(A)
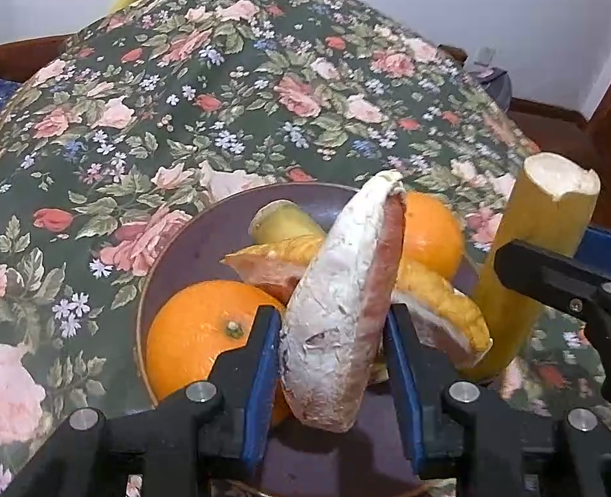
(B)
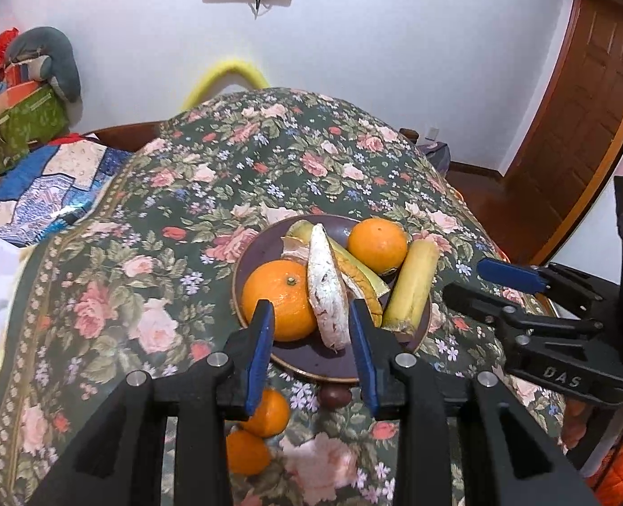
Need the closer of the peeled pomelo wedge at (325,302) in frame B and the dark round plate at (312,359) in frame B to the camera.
the peeled pomelo wedge
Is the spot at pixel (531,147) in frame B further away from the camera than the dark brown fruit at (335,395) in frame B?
yes
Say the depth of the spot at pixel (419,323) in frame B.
222 mm
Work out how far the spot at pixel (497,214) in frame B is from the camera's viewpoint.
1609 mm
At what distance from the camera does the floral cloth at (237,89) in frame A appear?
356 mm
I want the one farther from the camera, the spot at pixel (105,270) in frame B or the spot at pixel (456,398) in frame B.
the spot at pixel (105,270) in frame B
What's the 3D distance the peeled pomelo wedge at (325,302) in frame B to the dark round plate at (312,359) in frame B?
62 mm
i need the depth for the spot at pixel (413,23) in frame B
996 mm
